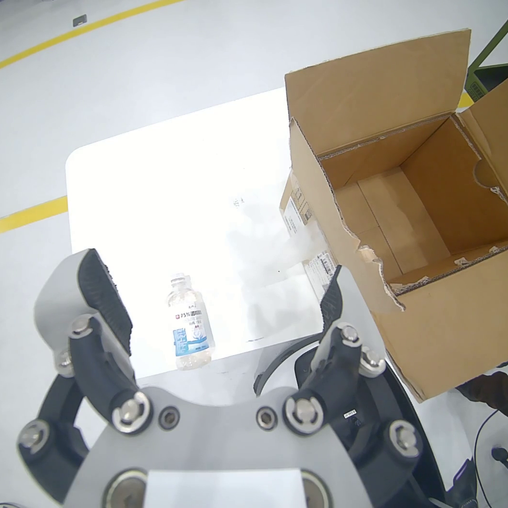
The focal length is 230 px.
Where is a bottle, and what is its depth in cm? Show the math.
Position in the image: (189, 328)
Edge pixels: (182, 273), (196, 367)
Size in the image = √((196 - 182)² + (367 - 273)²) = 95 px
Actual size ≈ 17.8 cm
Depth = focal length × actual size / size in the image = 230 × 17.8 / 95 = 43.1 cm
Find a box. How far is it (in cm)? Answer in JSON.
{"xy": [420, 196], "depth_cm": 46.2}
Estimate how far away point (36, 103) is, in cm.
63.2
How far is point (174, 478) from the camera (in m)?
0.049
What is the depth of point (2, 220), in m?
0.555
